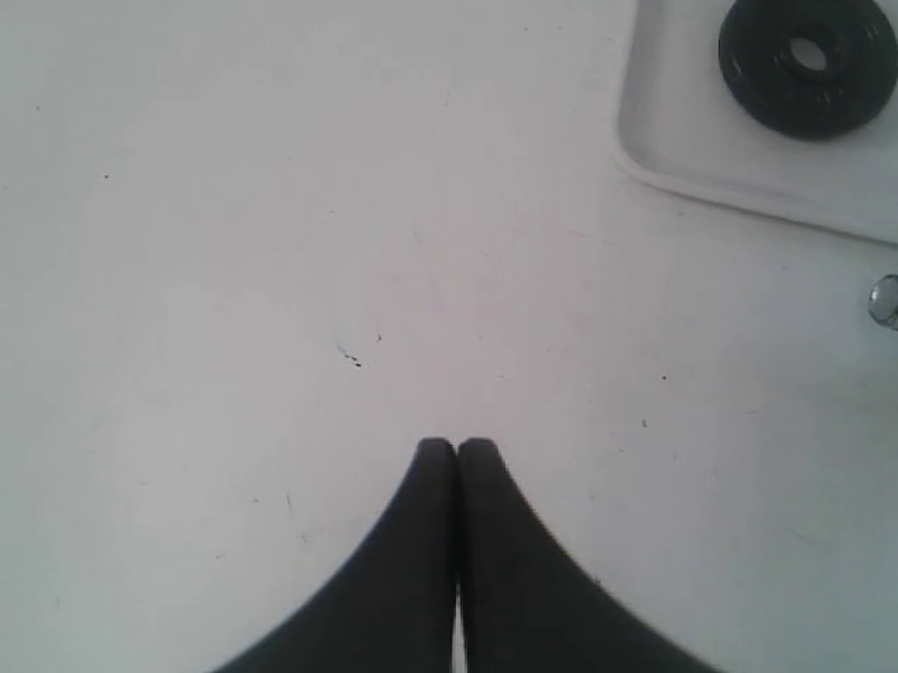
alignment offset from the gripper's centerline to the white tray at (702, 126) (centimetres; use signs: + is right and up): 13.4, 3.1
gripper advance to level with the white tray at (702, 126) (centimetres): 27.9
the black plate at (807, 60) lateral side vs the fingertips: right
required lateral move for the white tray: right
